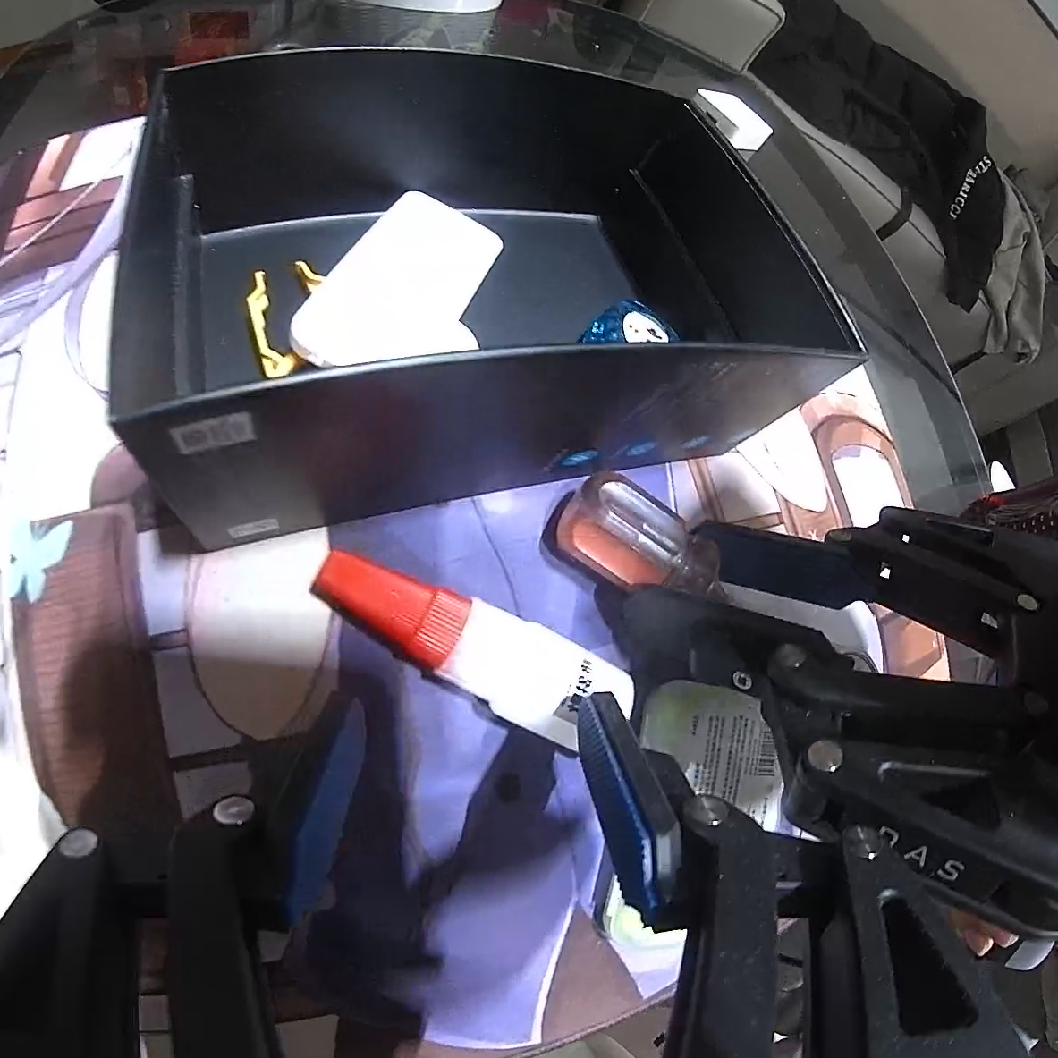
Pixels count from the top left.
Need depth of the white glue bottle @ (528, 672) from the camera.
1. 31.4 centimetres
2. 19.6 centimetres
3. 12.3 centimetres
3.
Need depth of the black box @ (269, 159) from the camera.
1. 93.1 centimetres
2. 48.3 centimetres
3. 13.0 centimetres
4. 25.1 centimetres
3.
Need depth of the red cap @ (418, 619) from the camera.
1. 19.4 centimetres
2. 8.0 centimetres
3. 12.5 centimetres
3.
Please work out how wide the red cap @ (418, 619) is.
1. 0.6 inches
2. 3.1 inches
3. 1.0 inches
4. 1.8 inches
1.
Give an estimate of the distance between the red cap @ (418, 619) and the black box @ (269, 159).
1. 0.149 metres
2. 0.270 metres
1.
